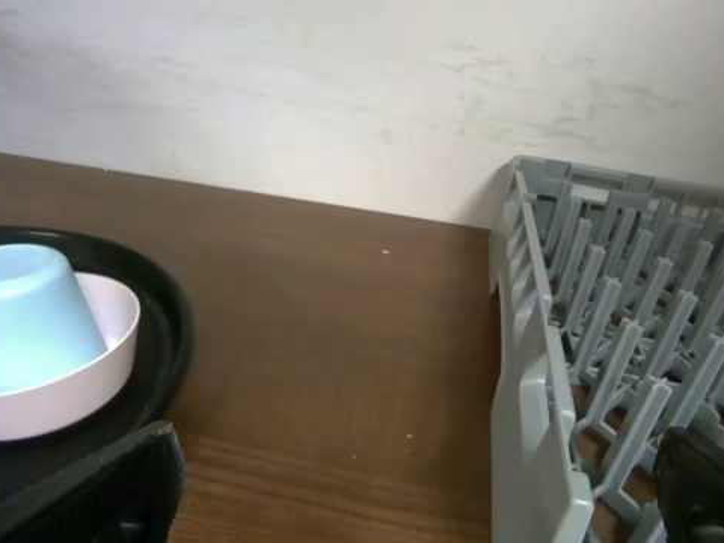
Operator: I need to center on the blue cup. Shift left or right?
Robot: left
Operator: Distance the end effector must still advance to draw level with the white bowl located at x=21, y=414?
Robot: 0.136 metres
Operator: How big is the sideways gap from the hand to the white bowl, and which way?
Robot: left by 0.215 metres
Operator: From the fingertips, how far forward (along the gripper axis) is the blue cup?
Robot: 0.149 metres
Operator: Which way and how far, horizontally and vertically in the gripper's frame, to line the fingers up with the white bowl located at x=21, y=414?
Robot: left by 0.215 metres / down by 0.111 metres
